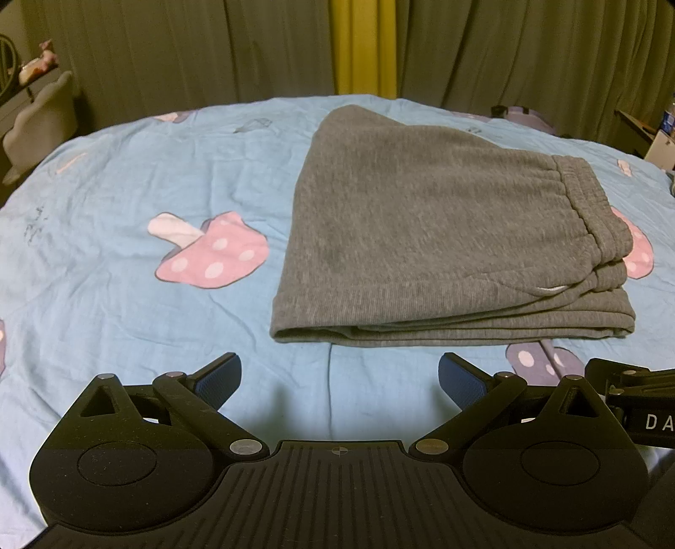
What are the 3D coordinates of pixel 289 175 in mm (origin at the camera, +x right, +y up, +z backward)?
(-66, 133, -377)

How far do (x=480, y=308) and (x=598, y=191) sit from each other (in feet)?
0.679

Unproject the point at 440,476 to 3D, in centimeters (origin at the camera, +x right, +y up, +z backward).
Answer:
(1.9, -3.8, -5.2)

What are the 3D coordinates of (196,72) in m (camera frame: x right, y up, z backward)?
(-0.589, 0.843, -0.970)

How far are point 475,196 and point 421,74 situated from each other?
3.252 feet

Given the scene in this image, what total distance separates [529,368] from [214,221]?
1.137 ft

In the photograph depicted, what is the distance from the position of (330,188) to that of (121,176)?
0.367 m

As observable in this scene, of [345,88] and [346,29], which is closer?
[346,29]

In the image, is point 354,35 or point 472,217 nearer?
point 472,217

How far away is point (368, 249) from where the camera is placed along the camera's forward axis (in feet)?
0.849

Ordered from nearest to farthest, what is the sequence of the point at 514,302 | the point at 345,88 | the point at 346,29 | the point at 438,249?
the point at 514,302 → the point at 438,249 → the point at 346,29 → the point at 345,88

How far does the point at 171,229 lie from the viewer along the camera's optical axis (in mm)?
321

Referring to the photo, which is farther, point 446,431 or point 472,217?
point 472,217

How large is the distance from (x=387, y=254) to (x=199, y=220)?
21.8cm

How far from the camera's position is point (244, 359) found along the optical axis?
0.763 ft

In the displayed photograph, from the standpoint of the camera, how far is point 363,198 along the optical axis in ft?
0.931

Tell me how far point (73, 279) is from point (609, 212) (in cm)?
59.6

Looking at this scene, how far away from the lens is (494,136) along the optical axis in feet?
1.580

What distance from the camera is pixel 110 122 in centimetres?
110.7

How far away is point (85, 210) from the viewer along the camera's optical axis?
34.8 centimetres

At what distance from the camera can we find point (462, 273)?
0.231 metres

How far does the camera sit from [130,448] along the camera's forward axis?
0.174ft

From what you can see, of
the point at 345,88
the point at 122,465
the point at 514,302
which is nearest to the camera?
the point at 122,465
